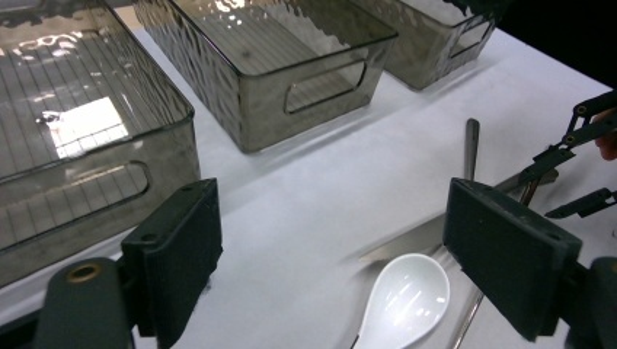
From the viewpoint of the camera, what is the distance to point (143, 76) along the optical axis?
23.6 cm

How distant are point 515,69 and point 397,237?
34.7cm

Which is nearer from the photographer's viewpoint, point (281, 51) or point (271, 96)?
point (271, 96)

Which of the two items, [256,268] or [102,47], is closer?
[256,268]

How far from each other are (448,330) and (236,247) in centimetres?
14.5

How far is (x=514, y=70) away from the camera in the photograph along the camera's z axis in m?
0.421

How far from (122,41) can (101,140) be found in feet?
0.258

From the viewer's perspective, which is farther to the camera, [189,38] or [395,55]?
[395,55]

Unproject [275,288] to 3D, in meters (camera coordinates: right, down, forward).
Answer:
(-0.021, 0.071, 0.198)

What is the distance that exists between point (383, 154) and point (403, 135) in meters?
0.037

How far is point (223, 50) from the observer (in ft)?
1.137

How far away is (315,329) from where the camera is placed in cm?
18.6

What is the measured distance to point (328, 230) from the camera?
22.9cm

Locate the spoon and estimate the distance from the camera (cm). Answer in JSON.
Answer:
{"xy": [403, 301], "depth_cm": 20.4}

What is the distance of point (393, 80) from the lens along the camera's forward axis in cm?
36.2

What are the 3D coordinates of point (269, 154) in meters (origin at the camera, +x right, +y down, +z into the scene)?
(-0.032, -0.017, 0.265)

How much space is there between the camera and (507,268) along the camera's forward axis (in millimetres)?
74

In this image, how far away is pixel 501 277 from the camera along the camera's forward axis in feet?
0.249
